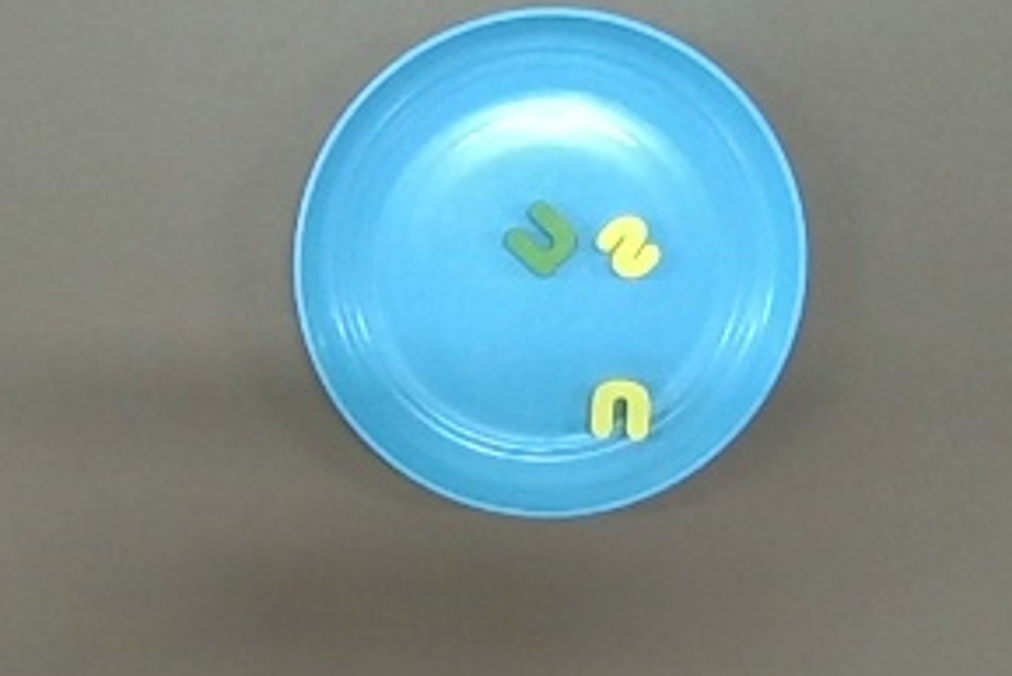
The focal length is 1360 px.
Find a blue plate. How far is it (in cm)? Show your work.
Location: (548, 229)
Edges: (295, 264), (803, 264)
Apparent size = 803 - 295 = 508 px
Actual size ~ 19.6 cm
Depth = focal length * actual size / apparent size = 1360 * 19.6 / 508 = 52.5 cm
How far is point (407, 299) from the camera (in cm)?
54.6
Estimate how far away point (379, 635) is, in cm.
58.3
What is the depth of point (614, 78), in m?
0.526
